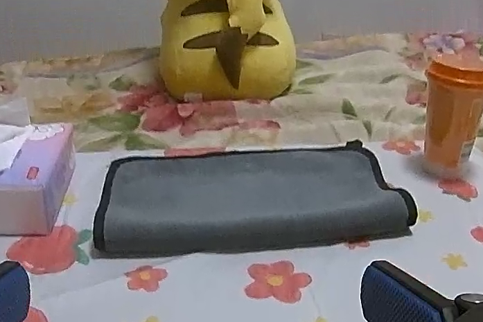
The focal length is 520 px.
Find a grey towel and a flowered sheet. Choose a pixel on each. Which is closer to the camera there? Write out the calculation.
Grey towel: pixel (250, 205), depth ≈ 50.2 cm
Flowered sheet: pixel (215, 319), depth ≈ 37.8 cm
Depths: 37.8 < 50.2
Closer: flowered sheet
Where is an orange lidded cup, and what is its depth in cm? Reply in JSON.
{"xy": [456, 118], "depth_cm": 53.7}
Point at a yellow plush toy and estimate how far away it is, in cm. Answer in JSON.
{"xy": [229, 1], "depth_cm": 79.4}
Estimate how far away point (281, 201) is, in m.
0.512
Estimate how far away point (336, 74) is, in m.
0.985
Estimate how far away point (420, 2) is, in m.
1.885
